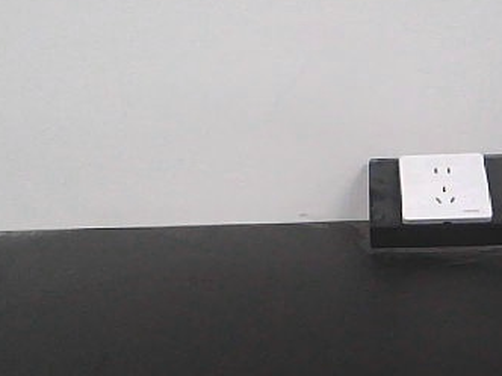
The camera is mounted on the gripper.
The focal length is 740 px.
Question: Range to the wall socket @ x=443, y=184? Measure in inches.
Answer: I'd say 28.7in.

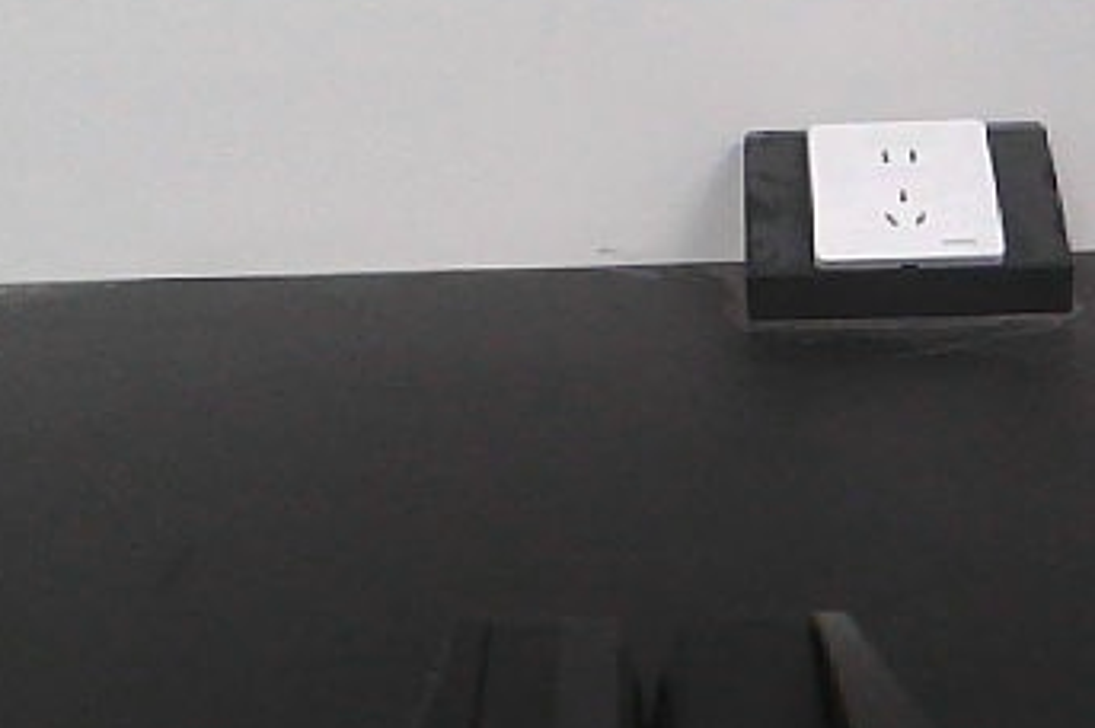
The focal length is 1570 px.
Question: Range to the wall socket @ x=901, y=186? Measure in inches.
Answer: I'd say 28.7in.

